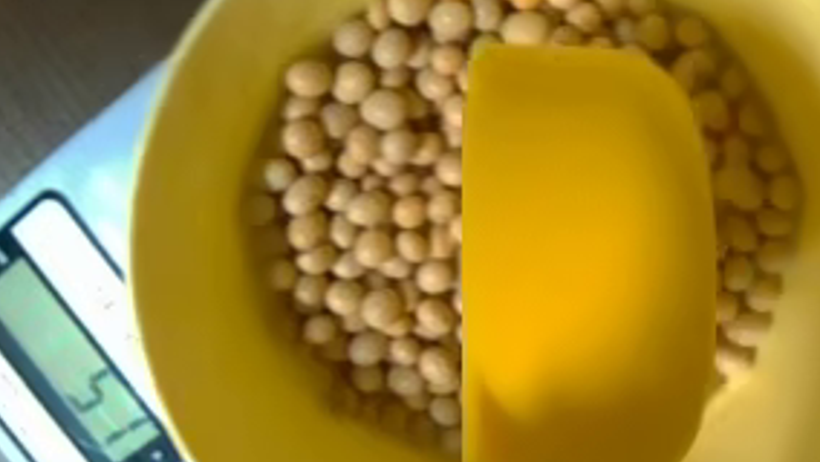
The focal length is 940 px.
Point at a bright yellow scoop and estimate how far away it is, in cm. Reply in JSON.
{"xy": [587, 209], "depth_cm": 11.1}
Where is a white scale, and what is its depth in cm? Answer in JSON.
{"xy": [15, 304], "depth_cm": 21.8}
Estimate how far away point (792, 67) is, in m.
0.144
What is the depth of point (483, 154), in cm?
11.2
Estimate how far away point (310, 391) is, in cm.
17.3
